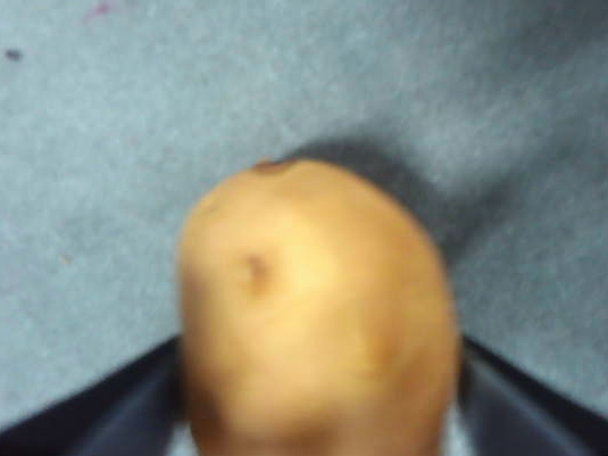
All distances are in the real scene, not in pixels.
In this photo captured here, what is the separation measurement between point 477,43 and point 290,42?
4.7 centimetres

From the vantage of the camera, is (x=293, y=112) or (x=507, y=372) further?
(x=293, y=112)

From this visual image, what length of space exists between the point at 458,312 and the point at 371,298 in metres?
0.064

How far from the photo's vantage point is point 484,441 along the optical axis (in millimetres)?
110

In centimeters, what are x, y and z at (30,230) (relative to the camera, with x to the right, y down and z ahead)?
(-7.5, 0.1, 14.5)

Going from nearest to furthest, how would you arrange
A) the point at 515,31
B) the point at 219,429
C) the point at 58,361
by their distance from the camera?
the point at 219,429 → the point at 515,31 → the point at 58,361

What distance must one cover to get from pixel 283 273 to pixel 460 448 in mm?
105

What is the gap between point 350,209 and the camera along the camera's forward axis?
0.100m

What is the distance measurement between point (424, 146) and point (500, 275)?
44 millimetres

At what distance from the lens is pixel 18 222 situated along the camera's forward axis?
144 mm

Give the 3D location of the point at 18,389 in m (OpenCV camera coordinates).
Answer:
(-0.086, 0.049, 0.158)

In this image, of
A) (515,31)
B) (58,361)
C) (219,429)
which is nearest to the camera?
(219,429)

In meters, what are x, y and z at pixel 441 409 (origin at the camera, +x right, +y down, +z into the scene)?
(0.028, 0.038, 0.104)

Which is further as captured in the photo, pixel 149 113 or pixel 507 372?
pixel 149 113

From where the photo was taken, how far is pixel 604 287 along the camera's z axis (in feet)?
0.470

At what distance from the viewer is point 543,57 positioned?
5.03 inches

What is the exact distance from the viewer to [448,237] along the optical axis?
0.463 feet

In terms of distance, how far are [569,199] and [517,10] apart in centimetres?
5.1

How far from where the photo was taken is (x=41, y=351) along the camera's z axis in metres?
0.155

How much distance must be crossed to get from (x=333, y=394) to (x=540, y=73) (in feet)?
0.313

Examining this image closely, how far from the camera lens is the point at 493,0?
4.92 inches

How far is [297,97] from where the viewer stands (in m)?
0.133

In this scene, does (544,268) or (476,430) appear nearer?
(476,430)
